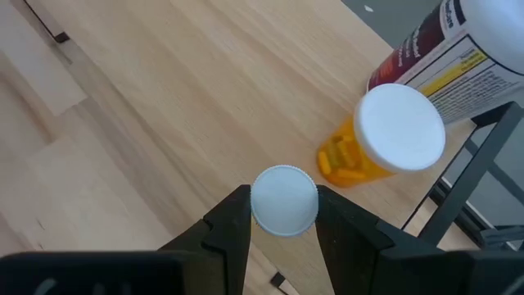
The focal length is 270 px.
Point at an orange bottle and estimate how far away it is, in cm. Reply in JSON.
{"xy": [386, 142], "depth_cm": 12.3}
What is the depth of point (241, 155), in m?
0.177
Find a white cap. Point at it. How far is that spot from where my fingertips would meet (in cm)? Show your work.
Where the fingertips would meet: at (286, 194), depth: about 10.9 cm
White cap: at (284, 192), depth: about 10.1 cm
Ahead = object depth - fingertip depth = 10.1 - 10.9 = -0.8 cm
Right of the fingertips: about -0.1 cm
Down from the fingertips: about -0.2 cm
Total distance = sqrt(ahead^2 + right^2 + down^2) = sqrt((-0.8)^2 + (-0.1)^2 + (-0.2)^2) = 0.8 cm
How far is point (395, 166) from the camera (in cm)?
12.2
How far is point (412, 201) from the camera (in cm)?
18.9
